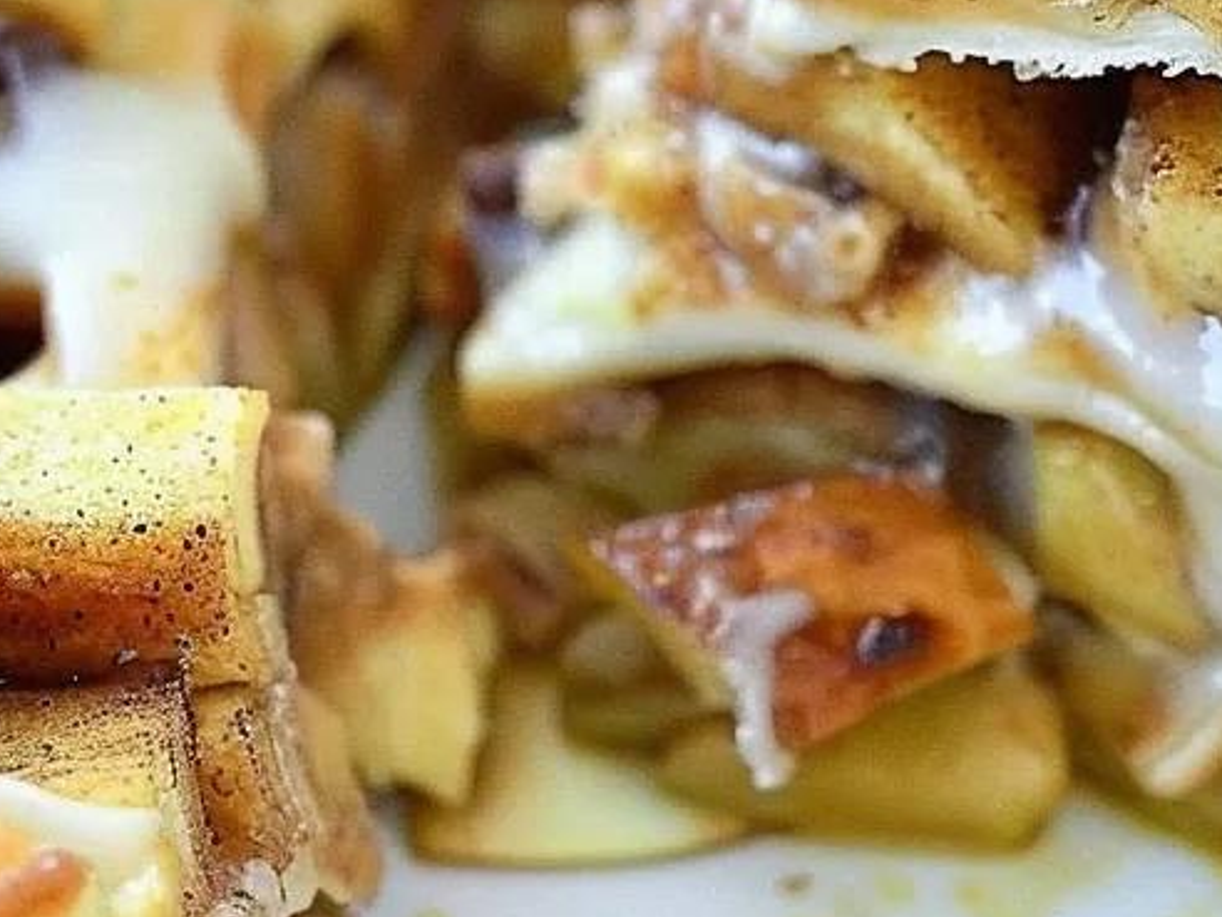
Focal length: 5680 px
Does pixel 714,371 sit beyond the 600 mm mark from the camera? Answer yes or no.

no

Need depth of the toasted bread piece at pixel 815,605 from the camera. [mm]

407 mm, roughly.

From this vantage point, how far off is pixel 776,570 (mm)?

I'd say 408 mm.

